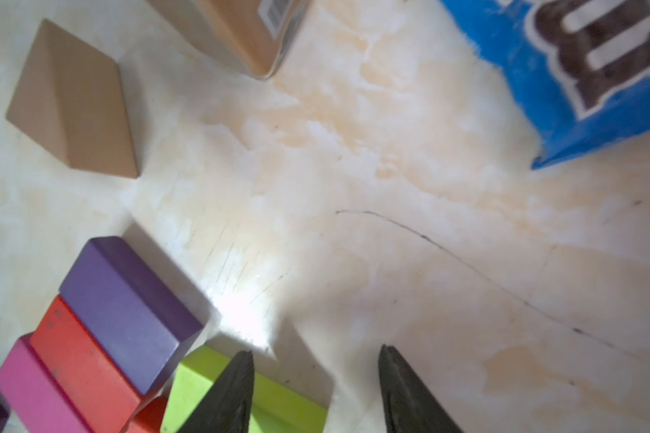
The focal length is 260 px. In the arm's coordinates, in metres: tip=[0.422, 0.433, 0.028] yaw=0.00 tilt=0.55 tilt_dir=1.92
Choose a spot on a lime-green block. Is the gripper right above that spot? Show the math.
Lime-green block: at (287, 408)
Going straight down, the gripper lands at: (324, 343)
Offset right in the image ≈ -0.012 m
Offset up in the image ≈ -0.020 m
Image right, in the arm's axes = (cos(yaw), sin(yaw)) = (cos(0.00), sin(0.00)) = (1.000, 0.000)
Image up, in the arm's axes = (-sin(yaw), cos(yaw)) = (0.000, 1.000)
Move = offset right × image right + offset up × image up = -0.012 × (1.000, 0.000) + (-0.020) × (0.000, 1.000) = (-0.012, -0.020) m
New position = tip + move = (0.422, 0.433) + (-0.012, -0.020) = (0.410, 0.413) m
Length of the move = √((-0.012)² + (-0.020)²) = 0.023 m
Lined up (within 0.02 m)? 0.023 ≥ 0.02, so no
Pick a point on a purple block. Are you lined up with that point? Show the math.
Purple block: at (125, 310)
Going straight down, the gripper lands at: (324, 343)
Offset right in the image ≈ -0.085 m
Offset up in the image ≈ 0.013 m
Image right, in the arm's axes = (cos(yaw), sin(yaw)) = (cos(0.00), sin(0.00)) = (1.000, 0.000)
Image up, in the arm's axes = (-sin(yaw), cos(yaw)) = (0.000, 1.000)
Move = offset right × image right + offset up × image up = -0.085 × (1.000, 0.000) + 0.013 × (0.000, 1.000) = (-0.085, 0.013) m
New position = tip + move = (0.422, 0.433) + (-0.085, 0.013) = (0.337, 0.446) m
Length of the move = √((-0.085)² + 0.013²) = 0.086 m
Lined up (within 0.02 m)? 0.086 ≥ 0.02, so no
